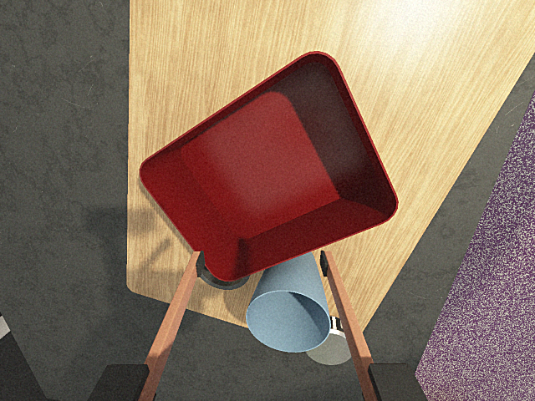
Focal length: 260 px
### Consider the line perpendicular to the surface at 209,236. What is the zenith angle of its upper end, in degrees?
90 deg

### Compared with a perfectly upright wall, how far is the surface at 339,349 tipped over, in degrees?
90 deg

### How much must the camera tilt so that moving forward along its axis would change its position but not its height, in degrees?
64 deg

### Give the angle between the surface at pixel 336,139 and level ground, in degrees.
0 deg

